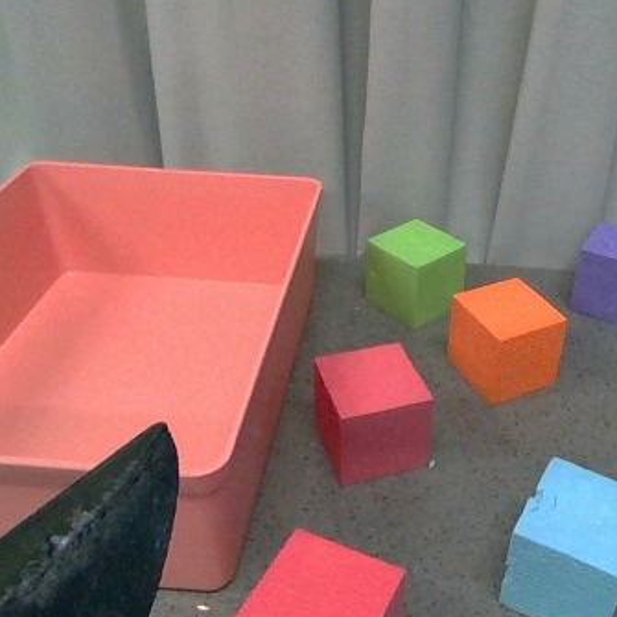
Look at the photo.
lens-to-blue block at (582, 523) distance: 15 inches
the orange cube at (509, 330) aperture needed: 4 inches
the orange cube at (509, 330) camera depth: 20 inches
